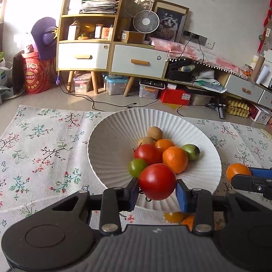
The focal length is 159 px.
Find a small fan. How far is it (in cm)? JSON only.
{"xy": [143, 22], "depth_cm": 84.8}
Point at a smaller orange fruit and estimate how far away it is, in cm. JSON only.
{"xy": [164, 144], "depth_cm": 26.0}
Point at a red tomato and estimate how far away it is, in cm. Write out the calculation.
Pixel: (157, 181)
Endpoints: (144, 168), (170, 194)
Size in pixels = sqrt((170 - 144)^2 + (194 - 168)^2) = 37 px
Actual size ≈ 3.4 cm
Depth = focal length * actual size / size in pixels = 159 * 3.4 / 37 = 14.6 cm
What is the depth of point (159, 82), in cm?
111.6
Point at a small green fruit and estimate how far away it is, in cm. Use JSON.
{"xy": [136, 167], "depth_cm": 20.8}
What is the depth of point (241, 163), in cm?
32.3
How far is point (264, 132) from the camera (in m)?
0.511
